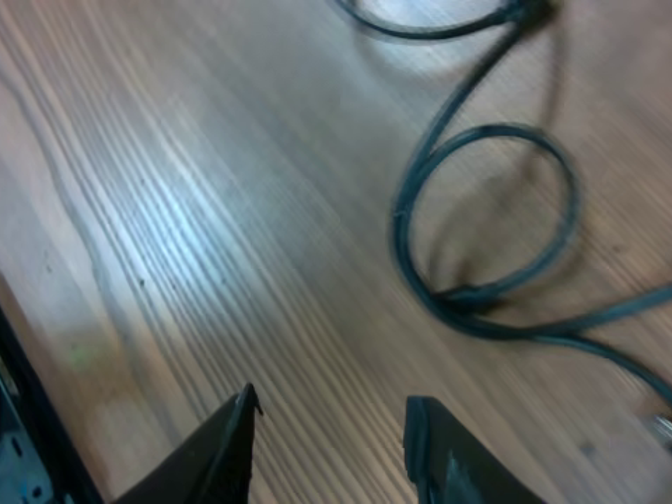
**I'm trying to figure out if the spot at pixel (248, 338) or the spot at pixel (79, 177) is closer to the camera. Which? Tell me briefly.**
Going with the spot at pixel (248, 338).

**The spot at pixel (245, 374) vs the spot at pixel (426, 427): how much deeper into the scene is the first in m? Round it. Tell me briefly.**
Around 0.19 meters deeper.

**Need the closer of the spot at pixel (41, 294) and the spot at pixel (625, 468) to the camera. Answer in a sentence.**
It looks like the spot at pixel (625, 468) is nearer.

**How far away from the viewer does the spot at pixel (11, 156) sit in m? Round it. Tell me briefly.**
0.36 meters.

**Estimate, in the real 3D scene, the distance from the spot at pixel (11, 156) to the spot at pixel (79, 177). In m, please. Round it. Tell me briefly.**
0.08 meters or so.

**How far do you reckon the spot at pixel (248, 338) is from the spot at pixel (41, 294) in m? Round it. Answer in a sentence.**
I'd say 0.19 meters.

